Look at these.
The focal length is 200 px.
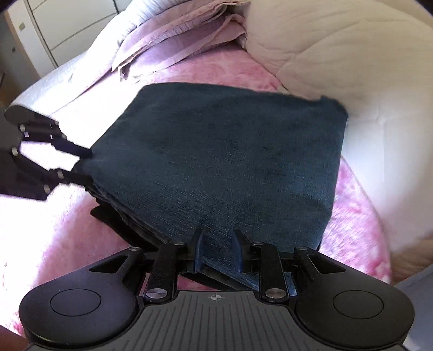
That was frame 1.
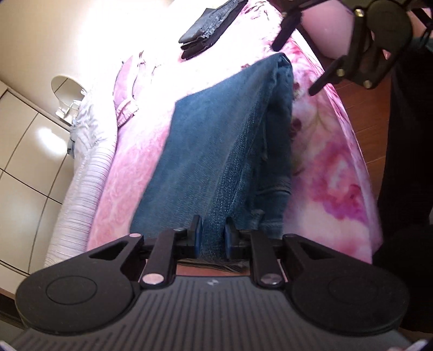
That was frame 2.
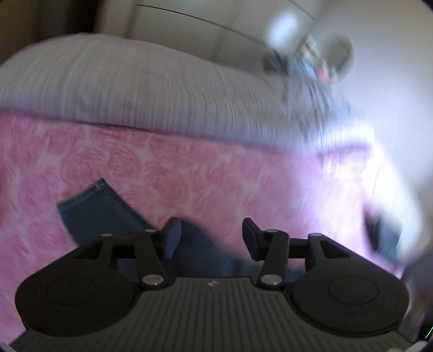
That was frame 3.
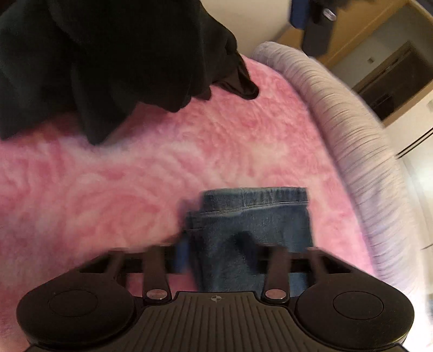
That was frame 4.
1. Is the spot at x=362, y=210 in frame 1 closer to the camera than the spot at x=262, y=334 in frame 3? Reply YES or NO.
NO
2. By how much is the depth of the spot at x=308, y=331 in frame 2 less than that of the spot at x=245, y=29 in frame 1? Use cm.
44.9cm
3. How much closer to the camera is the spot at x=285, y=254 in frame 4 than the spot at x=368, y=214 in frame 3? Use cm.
56.1cm
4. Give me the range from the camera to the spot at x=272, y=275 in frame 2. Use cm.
6.2cm
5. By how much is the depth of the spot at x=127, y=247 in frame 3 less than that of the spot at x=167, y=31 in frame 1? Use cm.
38.1cm
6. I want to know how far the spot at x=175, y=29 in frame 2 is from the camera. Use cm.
85.4cm
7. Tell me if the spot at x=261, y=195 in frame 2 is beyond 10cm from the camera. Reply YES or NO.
YES
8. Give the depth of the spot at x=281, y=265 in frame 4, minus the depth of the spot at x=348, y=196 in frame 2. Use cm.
-9.0cm
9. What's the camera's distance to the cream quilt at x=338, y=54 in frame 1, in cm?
21.5cm
